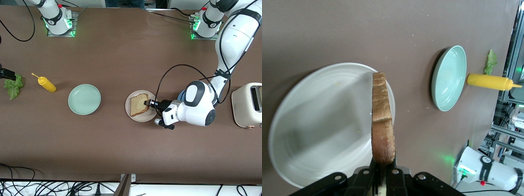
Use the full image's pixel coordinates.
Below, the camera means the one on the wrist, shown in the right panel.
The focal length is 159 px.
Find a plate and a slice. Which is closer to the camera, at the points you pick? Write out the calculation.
Plate: pixel (314, 122), depth ≈ 23.2 cm
Slice: pixel (382, 122), depth ≈ 13.7 cm
Depths: 13.7 < 23.2
Closer to the camera: slice
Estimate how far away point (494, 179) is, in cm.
76.7
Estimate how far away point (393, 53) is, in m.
0.317
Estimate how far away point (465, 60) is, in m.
0.528
